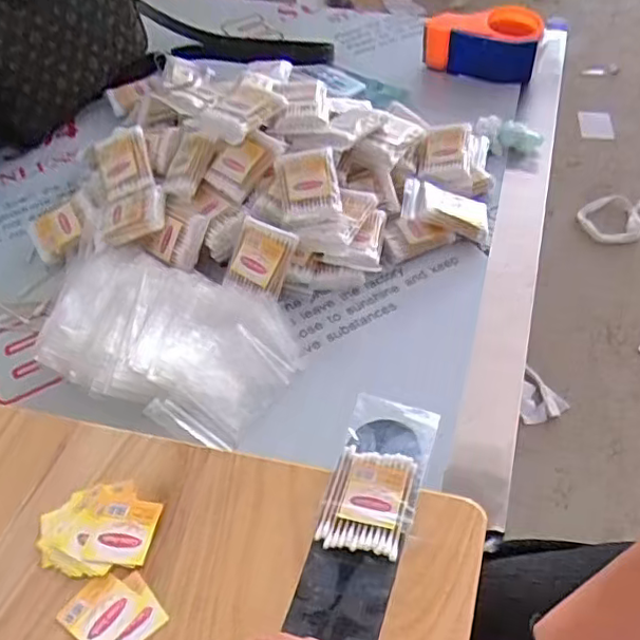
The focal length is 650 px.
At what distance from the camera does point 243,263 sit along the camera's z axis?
2.059 ft

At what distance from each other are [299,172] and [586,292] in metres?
0.783

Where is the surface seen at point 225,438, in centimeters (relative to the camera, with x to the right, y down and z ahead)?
(-7.8, 10.1, 55.3)

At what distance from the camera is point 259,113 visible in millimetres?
684

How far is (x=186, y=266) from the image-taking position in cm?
64.5

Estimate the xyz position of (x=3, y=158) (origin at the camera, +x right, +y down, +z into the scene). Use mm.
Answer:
(-371, -189, 829)

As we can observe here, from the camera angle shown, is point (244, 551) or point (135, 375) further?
point (135, 375)

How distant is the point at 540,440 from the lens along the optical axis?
1.030 metres

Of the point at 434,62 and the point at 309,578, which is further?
the point at 434,62

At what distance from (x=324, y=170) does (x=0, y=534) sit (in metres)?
0.408

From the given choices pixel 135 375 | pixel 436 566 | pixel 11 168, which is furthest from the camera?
pixel 11 168

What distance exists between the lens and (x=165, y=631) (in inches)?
15.93

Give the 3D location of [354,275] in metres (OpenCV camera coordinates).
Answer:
(0.036, -0.043, 0.641)

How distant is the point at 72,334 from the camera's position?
59.5 centimetres

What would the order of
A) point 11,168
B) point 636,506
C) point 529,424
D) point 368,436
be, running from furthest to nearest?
point 529,424 > point 636,506 > point 11,168 > point 368,436

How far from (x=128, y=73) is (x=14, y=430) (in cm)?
60.0

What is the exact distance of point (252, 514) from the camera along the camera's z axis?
1.462 feet

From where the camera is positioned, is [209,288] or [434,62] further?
[434,62]

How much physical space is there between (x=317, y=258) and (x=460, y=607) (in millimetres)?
356

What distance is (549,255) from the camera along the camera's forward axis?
1.246 m

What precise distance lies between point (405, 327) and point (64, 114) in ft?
1.716

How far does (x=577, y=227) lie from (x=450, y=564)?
1.065 metres

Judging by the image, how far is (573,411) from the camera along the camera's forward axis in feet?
3.455
